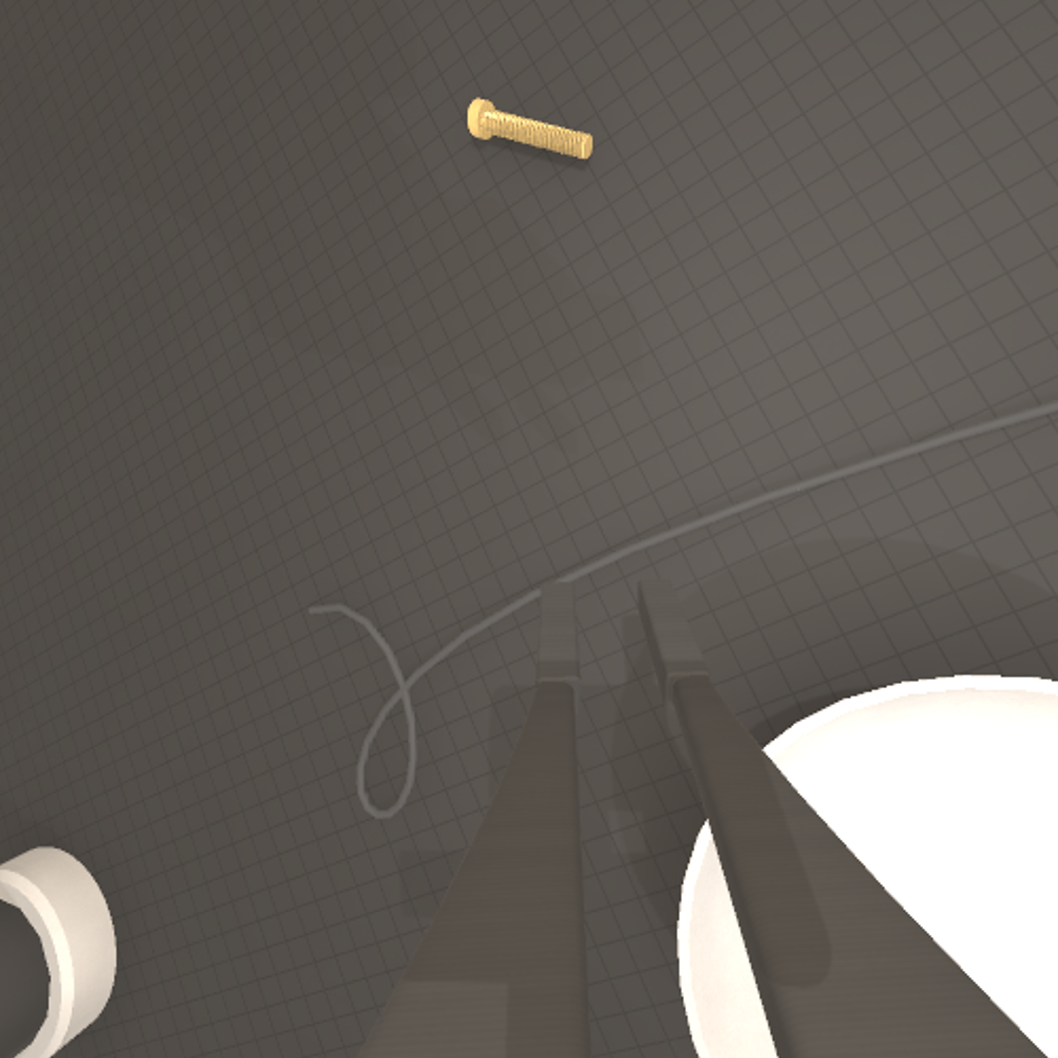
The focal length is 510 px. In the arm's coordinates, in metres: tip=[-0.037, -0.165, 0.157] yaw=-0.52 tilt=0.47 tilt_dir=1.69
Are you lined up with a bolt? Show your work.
Bolt: pixel (525, 130)
Where the gripper would land: (640, 566)
Gap right in the image ~ -0.034 m
Gap up in the image ~ 0.164 m
Image right, in the arm's axes = (cos(yaw), sin(yaw)) = (cos(-0.52), sin(-0.52)) = (0.868, -0.497)
Image up, in the arm's axes = (-sin(yaw), cos(yaw)) = (0.497, 0.868)
Move = gap right * image right + gap up * image up = -0.034 * (0.868, -0.497) + 0.164 * (0.497, 0.868) = (0.052, 0.159) m
New position = tip + move = (-0.037, -0.165) + (0.052, 0.159) = (0.015, -0.006) m
Length of the move = sqrt(0.052**2 + 0.159**2) = 0.167 m
Lined up (within 0.02 m)? 0.167 >= 0.02, so no
